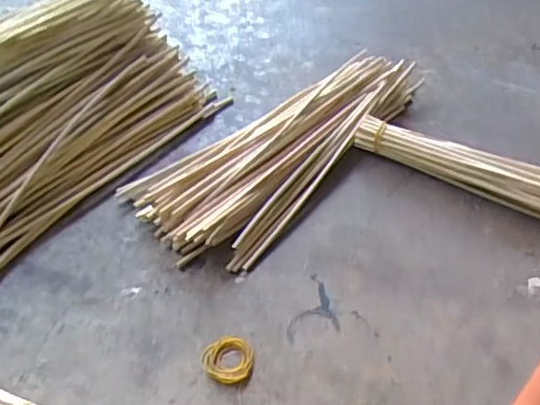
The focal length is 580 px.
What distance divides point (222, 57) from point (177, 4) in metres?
0.186

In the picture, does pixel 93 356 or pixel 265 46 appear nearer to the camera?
pixel 93 356

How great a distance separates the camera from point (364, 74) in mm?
911

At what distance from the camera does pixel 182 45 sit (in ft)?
3.388

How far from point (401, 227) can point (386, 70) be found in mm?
290

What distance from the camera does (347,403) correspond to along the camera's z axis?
607mm

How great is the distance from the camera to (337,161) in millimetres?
835

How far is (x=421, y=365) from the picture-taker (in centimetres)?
63.7

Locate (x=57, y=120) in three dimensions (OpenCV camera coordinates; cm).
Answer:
(-29.0, -11.2, 81.3)

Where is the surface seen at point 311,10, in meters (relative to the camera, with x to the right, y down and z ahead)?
(0.080, -0.371, 1.124)

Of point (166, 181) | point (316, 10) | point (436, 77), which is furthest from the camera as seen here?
point (316, 10)

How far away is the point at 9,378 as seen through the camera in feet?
2.071

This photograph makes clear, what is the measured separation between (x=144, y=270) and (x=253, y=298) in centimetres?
14.2

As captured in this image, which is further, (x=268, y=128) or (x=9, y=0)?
(x=9, y=0)

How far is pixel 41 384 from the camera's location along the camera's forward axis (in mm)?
625

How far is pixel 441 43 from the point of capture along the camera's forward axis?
1.028 meters

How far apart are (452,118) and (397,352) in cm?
41.6

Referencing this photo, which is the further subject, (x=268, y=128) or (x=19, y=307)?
(x=268, y=128)

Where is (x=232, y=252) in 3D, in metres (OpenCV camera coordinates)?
(-0.046, 0.062, 0.724)

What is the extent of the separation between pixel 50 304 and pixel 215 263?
0.194 meters

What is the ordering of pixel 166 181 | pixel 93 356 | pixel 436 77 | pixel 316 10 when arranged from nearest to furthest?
1. pixel 93 356
2. pixel 166 181
3. pixel 436 77
4. pixel 316 10

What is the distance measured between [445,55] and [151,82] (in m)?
0.507

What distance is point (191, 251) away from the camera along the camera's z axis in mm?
725
